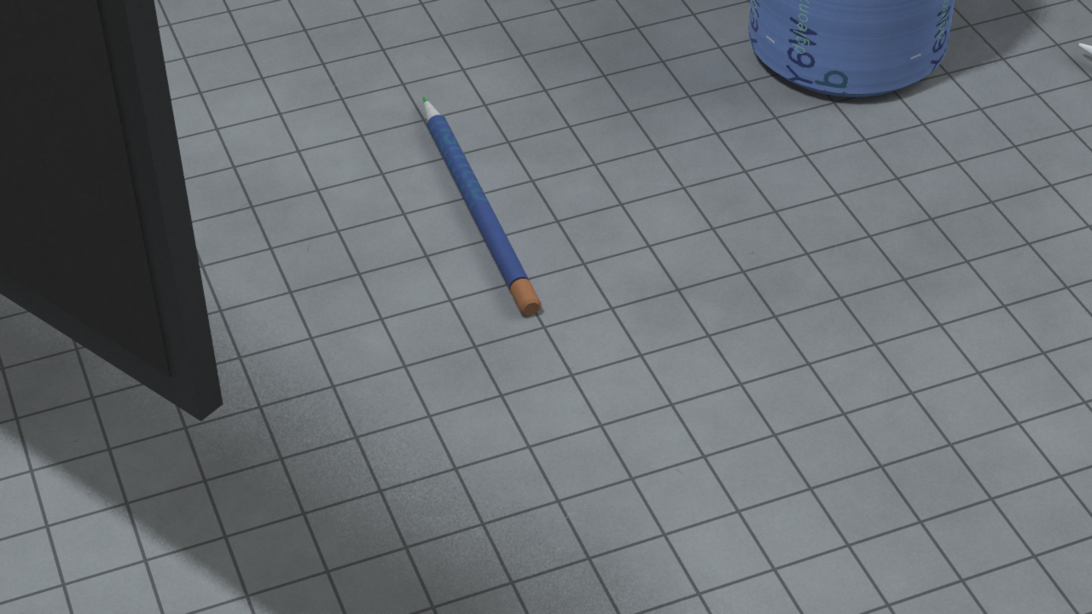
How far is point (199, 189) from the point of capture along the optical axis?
71.7cm

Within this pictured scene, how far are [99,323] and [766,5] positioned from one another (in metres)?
0.316

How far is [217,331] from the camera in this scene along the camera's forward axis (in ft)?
2.174

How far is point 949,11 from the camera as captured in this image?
0.745 meters

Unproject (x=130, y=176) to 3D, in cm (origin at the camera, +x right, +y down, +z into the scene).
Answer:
(-9.8, -3.1, 47.3)

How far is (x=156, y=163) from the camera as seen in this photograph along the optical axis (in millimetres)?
464

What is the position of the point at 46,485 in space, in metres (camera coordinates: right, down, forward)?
(-0.153, 0.055, 0.613)

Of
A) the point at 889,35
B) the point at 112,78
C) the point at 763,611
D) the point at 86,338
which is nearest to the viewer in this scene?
the point at 112,78

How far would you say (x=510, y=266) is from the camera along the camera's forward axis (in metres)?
0.674

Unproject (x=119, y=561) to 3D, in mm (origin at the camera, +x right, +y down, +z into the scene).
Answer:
(-126, 75, 590)

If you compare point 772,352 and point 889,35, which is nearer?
point 772,352

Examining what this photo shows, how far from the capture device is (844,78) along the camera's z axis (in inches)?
29.14

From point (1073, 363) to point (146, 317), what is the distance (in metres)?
0.305

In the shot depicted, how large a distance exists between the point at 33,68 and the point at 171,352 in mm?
81

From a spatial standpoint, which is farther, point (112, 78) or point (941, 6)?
point (941, 6)

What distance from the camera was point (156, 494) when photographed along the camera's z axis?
0.610 m

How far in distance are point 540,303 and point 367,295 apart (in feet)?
0.195

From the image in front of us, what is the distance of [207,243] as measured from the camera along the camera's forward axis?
2.281 ft

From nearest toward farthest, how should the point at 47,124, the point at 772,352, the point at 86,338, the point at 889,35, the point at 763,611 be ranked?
the point at 47,124, the point at 86,338, the point at 763,611, the point at 772,352, the point at 889,35

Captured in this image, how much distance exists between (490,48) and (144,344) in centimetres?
29.5

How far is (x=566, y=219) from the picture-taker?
70.3 cm

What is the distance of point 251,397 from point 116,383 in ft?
0.147

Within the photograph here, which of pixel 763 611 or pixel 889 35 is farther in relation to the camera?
pixel 889 35
